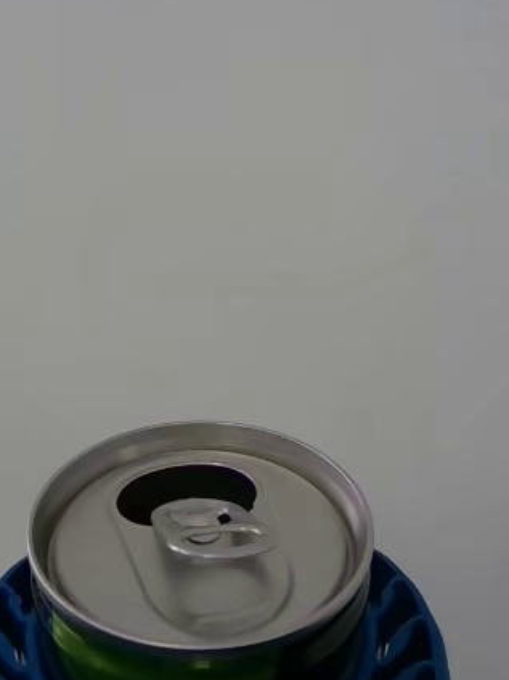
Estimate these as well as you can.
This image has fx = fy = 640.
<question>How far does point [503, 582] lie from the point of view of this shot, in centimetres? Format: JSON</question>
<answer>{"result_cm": 21.7}</answer>
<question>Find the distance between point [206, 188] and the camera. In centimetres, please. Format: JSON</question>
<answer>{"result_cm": 22.6}</answer>
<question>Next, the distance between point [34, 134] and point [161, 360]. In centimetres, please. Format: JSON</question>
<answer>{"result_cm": 11.0}</answer>
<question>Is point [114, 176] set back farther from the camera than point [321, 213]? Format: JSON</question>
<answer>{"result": true}</answer>
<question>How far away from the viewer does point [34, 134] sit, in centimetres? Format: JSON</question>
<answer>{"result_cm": 26.0}</answer>
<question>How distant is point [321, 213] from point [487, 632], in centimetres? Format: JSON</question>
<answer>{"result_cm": 15.7}</answer>
